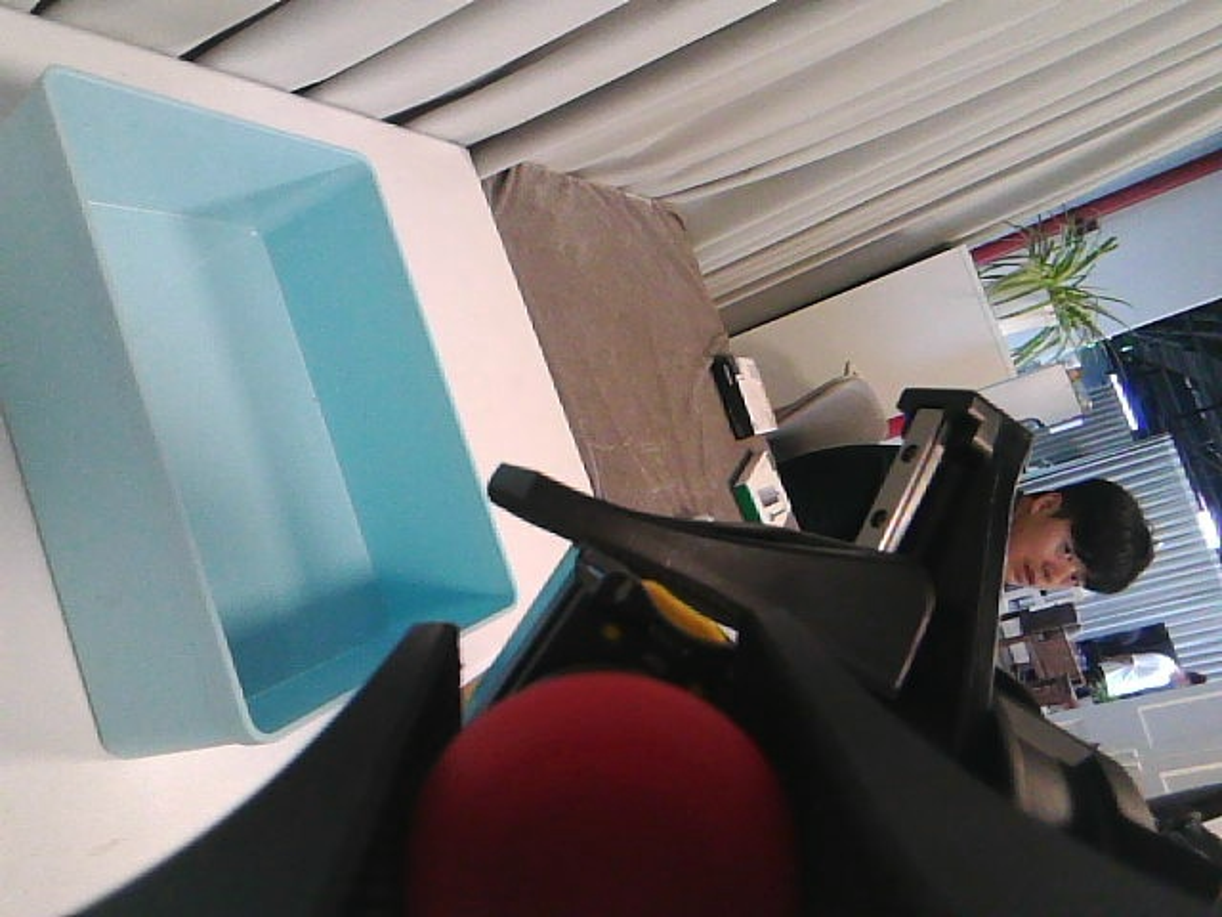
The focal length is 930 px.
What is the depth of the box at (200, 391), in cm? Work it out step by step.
Physical size ~ 24.9 cm
Opposite edges: (16, 447), (424, 325)
Size in the image = sqrt((424 - 16)**2 + (447 - 325)**2) = 426 px
Distance = focal length * physical size / size in the image = 930 * 24.9 / 426 = 54.4 cm
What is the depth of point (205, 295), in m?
0.587
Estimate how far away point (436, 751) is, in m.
0.094
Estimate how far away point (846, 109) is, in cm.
133.8
